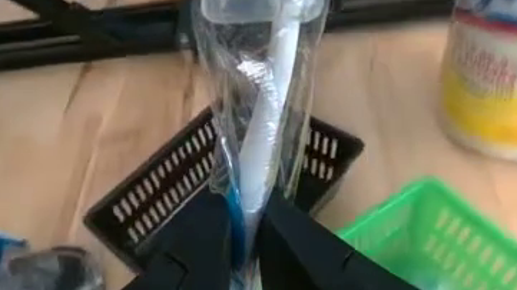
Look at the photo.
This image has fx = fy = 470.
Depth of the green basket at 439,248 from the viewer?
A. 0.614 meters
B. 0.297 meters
B.
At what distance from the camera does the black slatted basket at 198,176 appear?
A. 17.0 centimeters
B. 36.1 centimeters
B.
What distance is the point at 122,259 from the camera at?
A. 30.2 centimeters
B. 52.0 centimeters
A.
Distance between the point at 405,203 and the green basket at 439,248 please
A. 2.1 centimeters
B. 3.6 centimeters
B.
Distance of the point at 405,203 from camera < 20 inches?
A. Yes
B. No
A.
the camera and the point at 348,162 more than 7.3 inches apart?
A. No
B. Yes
B.
